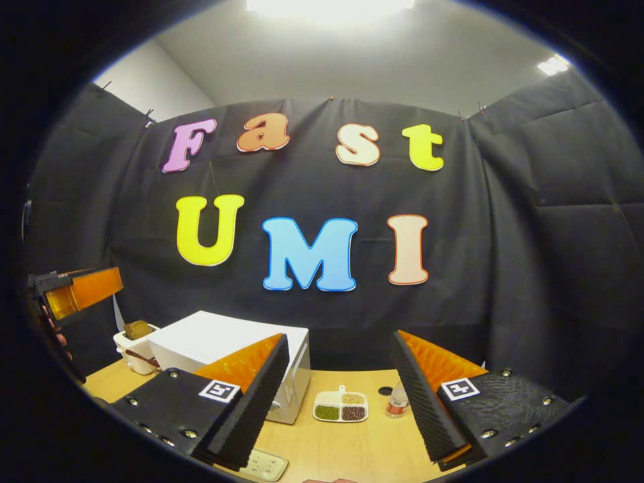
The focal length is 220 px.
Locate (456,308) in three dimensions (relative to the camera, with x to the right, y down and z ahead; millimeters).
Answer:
(529, 301, 689)

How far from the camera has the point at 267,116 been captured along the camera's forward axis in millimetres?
796

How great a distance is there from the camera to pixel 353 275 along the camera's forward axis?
2.471 feet

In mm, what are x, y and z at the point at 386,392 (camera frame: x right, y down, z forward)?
(192, 545, 494)

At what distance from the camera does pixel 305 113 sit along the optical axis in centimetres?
79.9

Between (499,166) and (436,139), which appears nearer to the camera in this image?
(499,166)

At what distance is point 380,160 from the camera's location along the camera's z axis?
2.533 ft

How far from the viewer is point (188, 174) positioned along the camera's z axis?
774 millimetres

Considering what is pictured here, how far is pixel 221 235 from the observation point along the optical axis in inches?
30.21

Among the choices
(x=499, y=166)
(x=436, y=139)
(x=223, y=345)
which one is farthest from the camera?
(x=436, y=139)

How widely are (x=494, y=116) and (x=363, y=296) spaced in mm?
1054

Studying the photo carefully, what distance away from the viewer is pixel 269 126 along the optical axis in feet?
2.596

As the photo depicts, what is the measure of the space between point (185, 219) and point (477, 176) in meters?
1.251

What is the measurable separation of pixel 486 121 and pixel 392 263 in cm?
87.1

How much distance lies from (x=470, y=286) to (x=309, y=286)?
634 mm

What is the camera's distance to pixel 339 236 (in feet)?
2.504

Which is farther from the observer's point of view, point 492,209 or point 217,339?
point 492,209

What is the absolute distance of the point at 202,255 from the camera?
76.4cm

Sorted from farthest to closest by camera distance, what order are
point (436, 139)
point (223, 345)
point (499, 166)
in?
point (436, 139) → point (499, 166) → point (223, 345)

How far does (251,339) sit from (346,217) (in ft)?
1.814

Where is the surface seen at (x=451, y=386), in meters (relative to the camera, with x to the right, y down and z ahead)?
(0.053, 0.070, 0.058)

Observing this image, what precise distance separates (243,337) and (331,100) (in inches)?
43.97

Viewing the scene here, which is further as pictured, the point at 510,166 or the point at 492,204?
the point at 492,204
